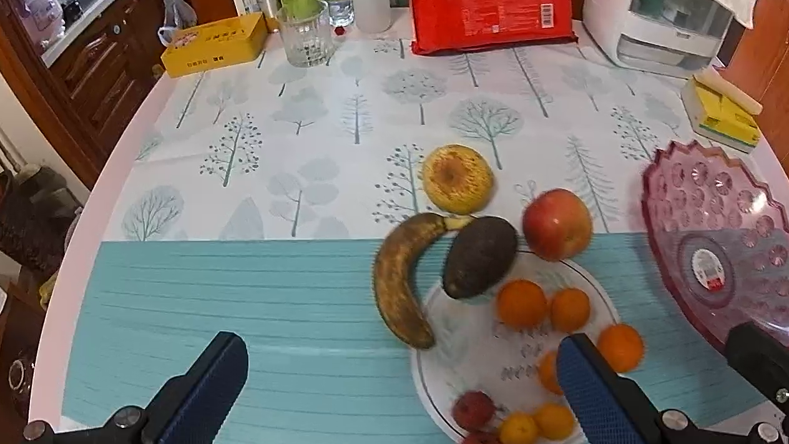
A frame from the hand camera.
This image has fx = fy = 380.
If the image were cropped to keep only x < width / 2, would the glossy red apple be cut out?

yes

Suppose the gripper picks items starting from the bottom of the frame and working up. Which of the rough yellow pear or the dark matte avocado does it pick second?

the rough yellow pear

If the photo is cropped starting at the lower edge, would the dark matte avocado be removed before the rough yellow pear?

yes

